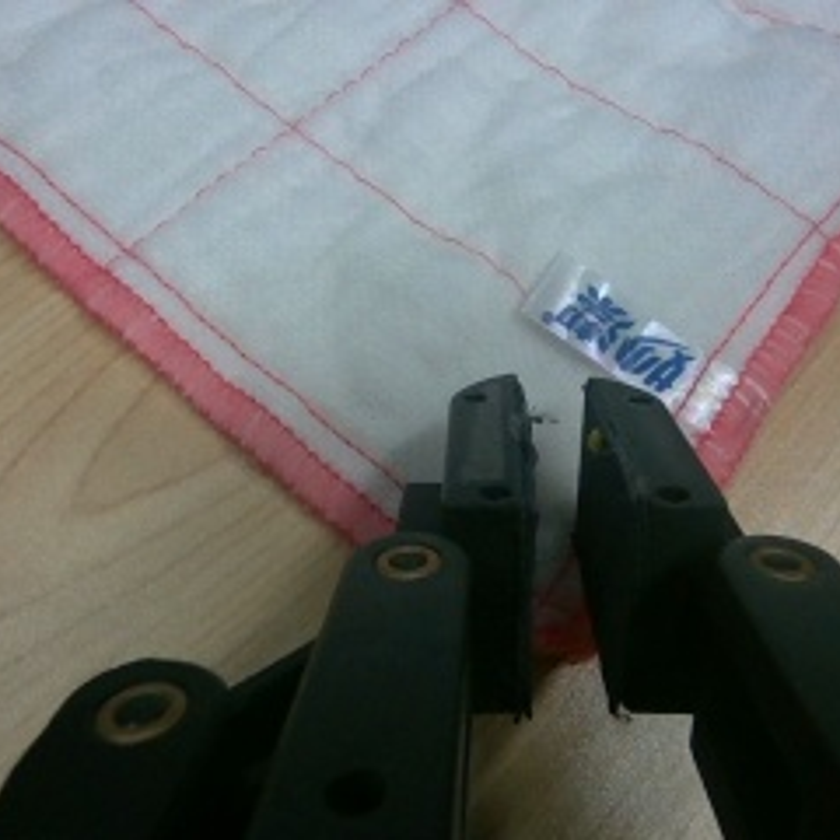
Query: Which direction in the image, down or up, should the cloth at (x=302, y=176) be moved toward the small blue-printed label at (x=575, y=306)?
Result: Down.
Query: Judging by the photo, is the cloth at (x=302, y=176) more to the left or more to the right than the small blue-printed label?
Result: Left.
